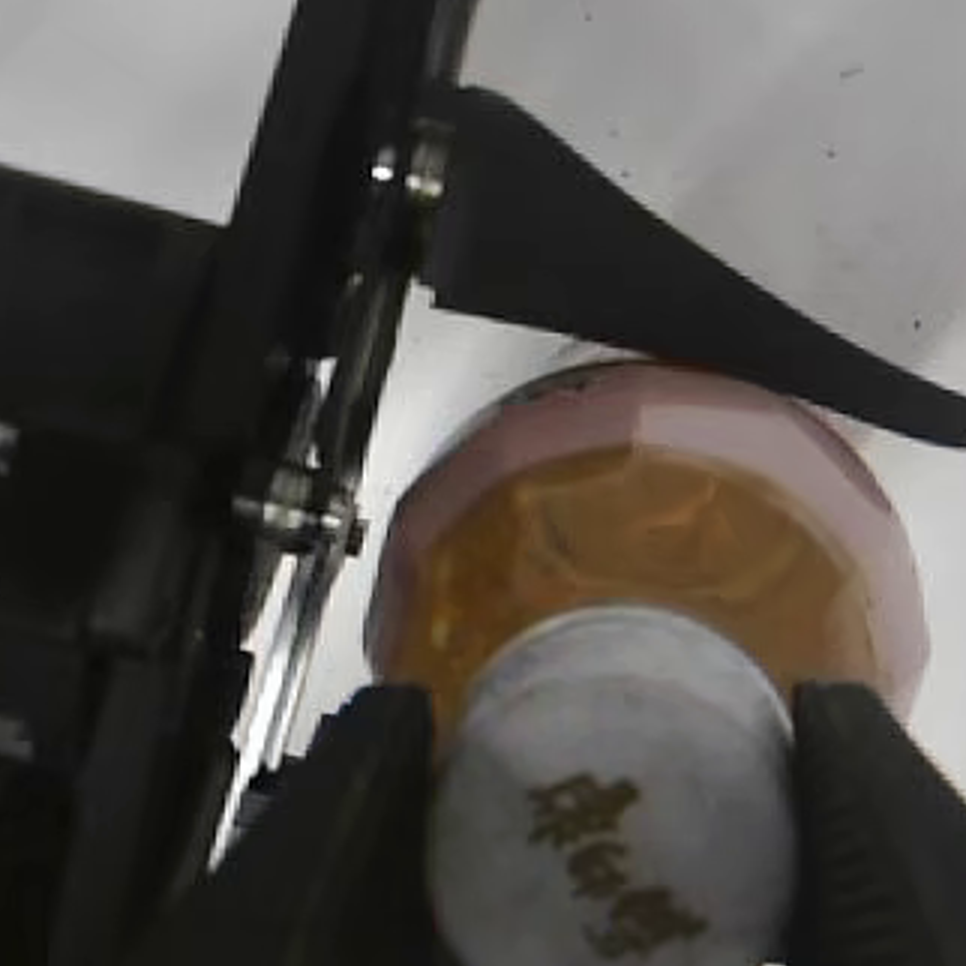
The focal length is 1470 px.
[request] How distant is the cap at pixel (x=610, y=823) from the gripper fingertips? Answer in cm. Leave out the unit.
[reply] 1.6
